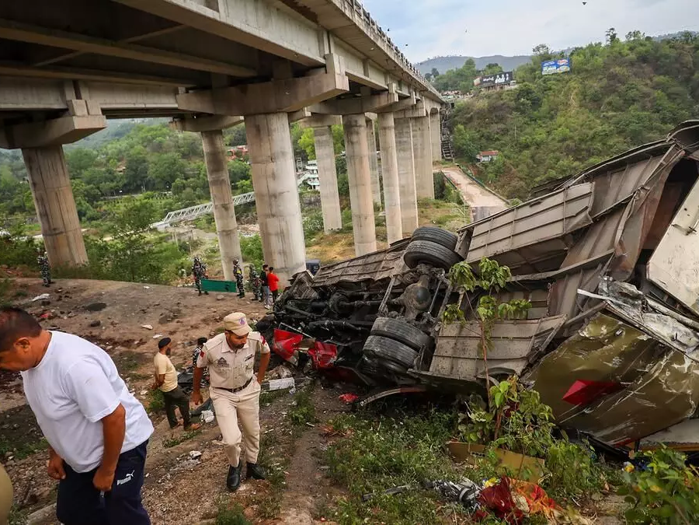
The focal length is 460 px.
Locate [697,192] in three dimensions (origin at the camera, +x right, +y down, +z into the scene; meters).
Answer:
(3.94, -0.79, 5.30)

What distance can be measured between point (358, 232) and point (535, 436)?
19.1 metres

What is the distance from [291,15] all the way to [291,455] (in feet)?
26.5

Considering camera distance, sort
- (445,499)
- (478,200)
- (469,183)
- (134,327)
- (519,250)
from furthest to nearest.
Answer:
(469,183)
(478,200)
(134,327)
(519,250)
(445,499)

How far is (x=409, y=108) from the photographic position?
29469 millimetres

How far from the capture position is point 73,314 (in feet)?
38.9

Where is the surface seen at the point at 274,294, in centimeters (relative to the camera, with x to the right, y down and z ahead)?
(-186, 79, 1131)

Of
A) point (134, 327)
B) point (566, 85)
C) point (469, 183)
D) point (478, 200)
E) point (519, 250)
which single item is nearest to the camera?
point (519, 250)

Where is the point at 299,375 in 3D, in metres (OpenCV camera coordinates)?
(-0.78, 1.75, 7.12)

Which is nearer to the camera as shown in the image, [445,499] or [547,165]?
[445,499]

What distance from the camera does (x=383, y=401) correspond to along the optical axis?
585 centimetres

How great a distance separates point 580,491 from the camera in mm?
3778

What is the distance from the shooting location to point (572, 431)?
4780 millimetres

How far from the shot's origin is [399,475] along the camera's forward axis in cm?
409

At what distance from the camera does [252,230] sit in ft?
128

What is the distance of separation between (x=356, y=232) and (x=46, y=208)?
12.9 metres

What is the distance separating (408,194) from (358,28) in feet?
52.4

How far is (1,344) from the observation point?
2.03 meters

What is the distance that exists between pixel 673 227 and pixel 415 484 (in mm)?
3862

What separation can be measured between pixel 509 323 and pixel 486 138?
5154cm

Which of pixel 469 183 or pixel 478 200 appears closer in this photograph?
pixel 478 200

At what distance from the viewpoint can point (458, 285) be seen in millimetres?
6038

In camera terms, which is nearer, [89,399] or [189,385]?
[89,399]
